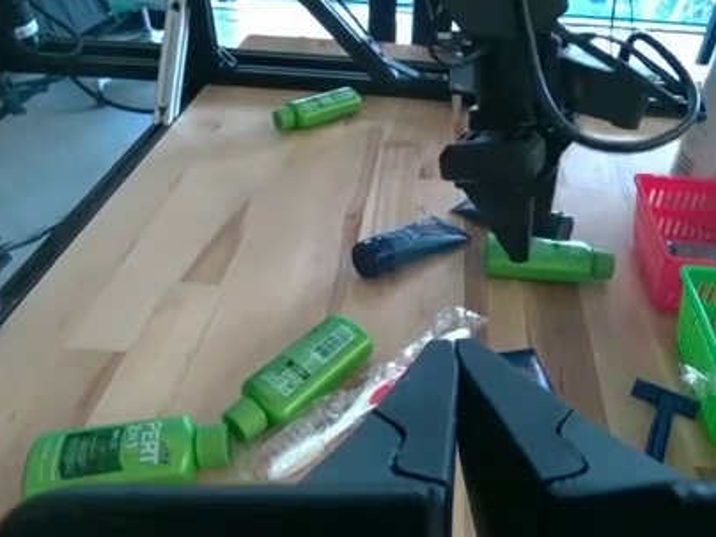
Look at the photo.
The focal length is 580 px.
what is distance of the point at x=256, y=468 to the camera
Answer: 312 millimeters.
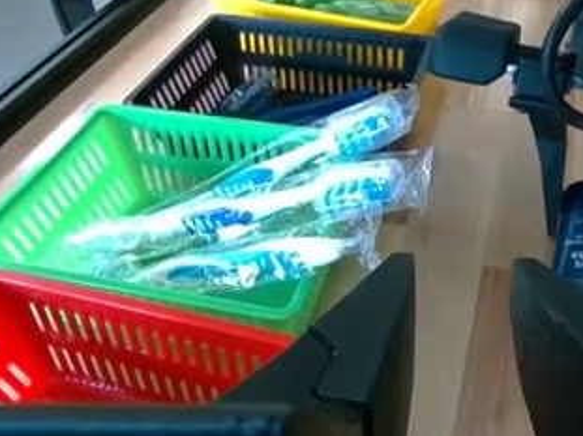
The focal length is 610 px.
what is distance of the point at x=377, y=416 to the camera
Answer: 63 millimeters.
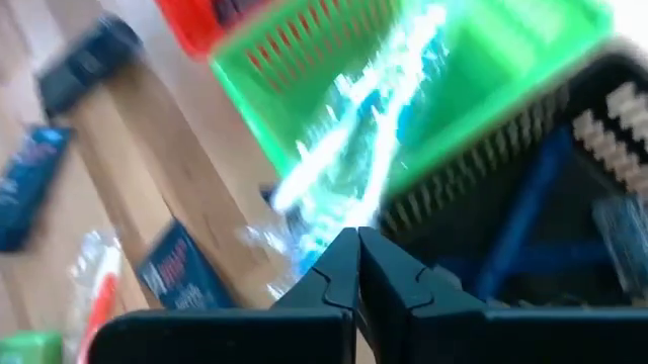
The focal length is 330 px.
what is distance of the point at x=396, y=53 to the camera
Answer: 169 millimeters.
